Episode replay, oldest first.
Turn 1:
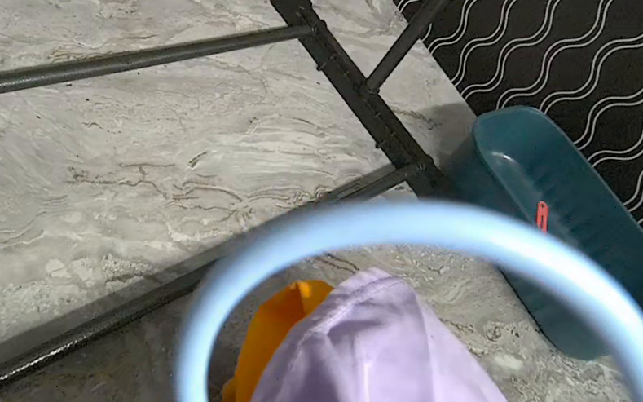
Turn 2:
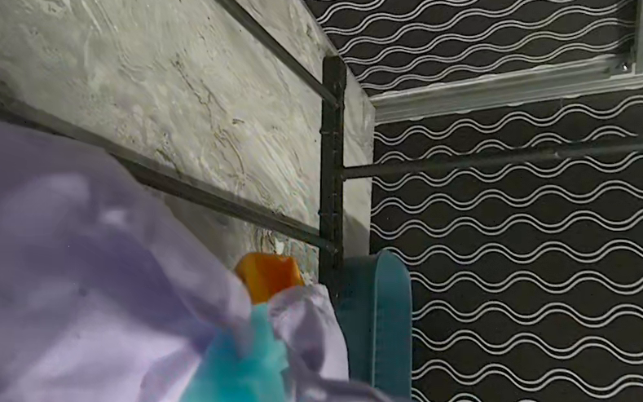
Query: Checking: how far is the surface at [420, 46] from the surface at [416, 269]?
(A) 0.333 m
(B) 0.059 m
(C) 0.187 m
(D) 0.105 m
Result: A
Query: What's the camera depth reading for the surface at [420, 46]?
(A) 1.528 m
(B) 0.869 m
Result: B
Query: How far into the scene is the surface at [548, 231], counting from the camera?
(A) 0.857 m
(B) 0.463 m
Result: A
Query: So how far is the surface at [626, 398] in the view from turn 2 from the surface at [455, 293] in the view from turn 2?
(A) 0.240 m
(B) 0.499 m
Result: A
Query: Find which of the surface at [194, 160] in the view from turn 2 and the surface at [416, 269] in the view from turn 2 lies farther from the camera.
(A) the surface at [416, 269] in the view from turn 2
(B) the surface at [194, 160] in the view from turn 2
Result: A
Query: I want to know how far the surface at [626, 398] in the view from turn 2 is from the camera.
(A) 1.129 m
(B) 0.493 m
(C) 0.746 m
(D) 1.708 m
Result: C
